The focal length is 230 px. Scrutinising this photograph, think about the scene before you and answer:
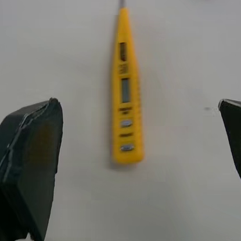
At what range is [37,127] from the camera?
7.1 centimetres

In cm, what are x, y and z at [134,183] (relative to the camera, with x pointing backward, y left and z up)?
(-12.2, -0.7, -3.4)

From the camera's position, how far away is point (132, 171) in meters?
0.126

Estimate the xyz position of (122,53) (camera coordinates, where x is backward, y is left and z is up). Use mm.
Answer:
(-148, -2, 44)

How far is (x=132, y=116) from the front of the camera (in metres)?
0.137

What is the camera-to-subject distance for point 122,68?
14.6 cm

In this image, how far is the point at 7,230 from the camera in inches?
2.49

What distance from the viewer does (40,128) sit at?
73mm

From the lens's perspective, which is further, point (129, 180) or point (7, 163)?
point (129, 180)

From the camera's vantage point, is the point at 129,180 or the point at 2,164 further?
the point at 129,180

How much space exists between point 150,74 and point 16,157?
10.4 cm

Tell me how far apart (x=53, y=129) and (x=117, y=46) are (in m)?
0.085

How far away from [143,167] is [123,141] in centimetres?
1.9

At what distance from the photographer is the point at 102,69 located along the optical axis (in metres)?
0.149

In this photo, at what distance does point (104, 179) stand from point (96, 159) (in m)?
0.012

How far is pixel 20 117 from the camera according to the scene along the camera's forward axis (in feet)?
0.227

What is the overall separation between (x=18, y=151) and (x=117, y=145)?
0.075 metres

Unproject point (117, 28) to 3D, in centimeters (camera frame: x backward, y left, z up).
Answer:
(-15.6, 0.2, 6.4)

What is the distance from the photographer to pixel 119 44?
0.150 m

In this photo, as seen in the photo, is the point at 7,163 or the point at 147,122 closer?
the point at 7,163
